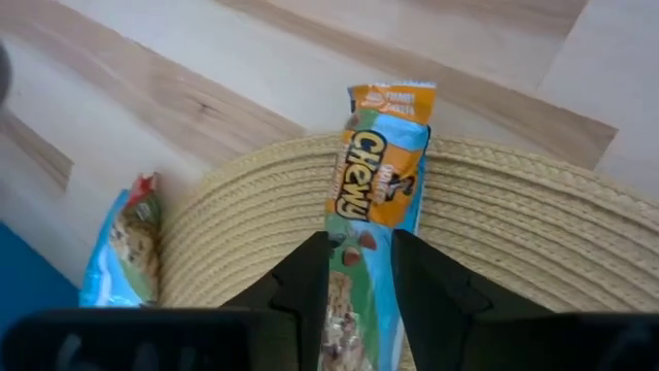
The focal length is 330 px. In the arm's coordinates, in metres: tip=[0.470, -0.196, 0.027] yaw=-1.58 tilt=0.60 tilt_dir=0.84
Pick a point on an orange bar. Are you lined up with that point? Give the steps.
Orange bar: at (373, 196)
Going straight down, the gripper lands at: (363, 247)
Error right in the picture ≈ 0.007 m
Error up in the picture ≈ 0.016 m
Picture right, in the arm's axes = (cos(yaw), sin(yaw)) = (cos(-1.58), sin(-1.58)) = (-0.009, -1.000)
Picture up, in the arm's axes = (-sin(yaw), cos(yaw)) = (1.000, -0.009)
Move = error right × picture right + error up × picture up = 0.007 × (-0.009, -1.000) + 0.016 × (1.000, -0.009) = (0.016, -0.007) m
Goal = tip + move = (0.470, -0.196) + (0.016, -0.007) = (0.486, -0.203) m
Length of the move = √(0.016² + (-0.007)²) = 0.017 m
Lined up (within 0.02 m)? 0.017 < 0.02, so yes
